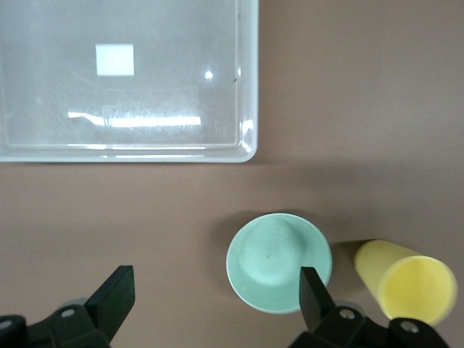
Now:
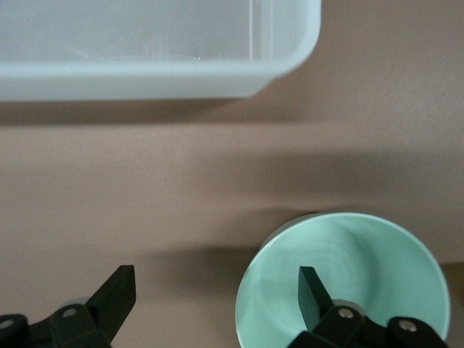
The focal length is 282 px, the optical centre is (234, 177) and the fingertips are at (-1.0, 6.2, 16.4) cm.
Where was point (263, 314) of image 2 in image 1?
[240, 265]
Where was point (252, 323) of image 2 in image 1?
[235, 270]
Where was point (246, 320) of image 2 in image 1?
[232, 268]
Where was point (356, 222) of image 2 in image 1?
[291, 218]
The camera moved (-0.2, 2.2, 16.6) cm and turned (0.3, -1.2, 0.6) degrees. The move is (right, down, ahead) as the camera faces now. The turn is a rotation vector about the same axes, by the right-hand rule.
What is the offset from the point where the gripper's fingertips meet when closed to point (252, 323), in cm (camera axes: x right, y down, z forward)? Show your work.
In image 1: (235, 270)
Lens distortion: small
Corrected for the turn = (235, 270) rotated by (-0.3, 1.2, -0.6) degrees = (242, 272)
Disparity in y = 272 − 323 = -51 px
Pixels from centre = 272 − 177 = 95 px
Depth = (focal length × move down − pixels from centre × move ahead) / disparity = (282 × 2.2 − 95 × 16.6) / (-51) = (620.4 − 1577) / (-51) = -956.6 / (-51) = 18.8 cm
Right of the camera ≈ 1.2 cm
Down from the camera ≈ 9.9 cm
From the fingertips = (right, down, depth) − fingertips = (1.2, 9.9, 18.8) − (-1.0, 6.2, 16.4) = (2.2, 3.7, 2.4) cm
Between the fingers? no
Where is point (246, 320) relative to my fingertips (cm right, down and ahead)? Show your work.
In image 1: (232, 268)
Lens distortion: small
Corrected for the turn = (232, 268) rotated by (-0.3, 1.2, -0.6) degrees = (239, 270)
Disparity in y = 270 − 320 = -50 px
Pixels from centre = 270 − 177 = 93 px
Depth = (focal length × move down − pixels from centre × move ahead) / disparity = (282 × 2.2 − 93 × 16.6) / (-50) = (620.4 − 1543.8) / (-50) = -923.4 / (-50) = 18.5 cm
Right of the camera = (x − centre x) × depth / focal length = (246 − 234) × 18.5 / 282 = 0.8 cm
Down from the camera = (y − centre y) × depth / focal length = (320 − 177) × 18.5 / 282 = 9.4 cm
From the fingertips = (right, down, depth) − fingertips = (0.8, 9.4, 18.5) − (-1.0, 6.2, 16.4) = (1.8, 3.2, 2.1) cm
Between the fingers? no
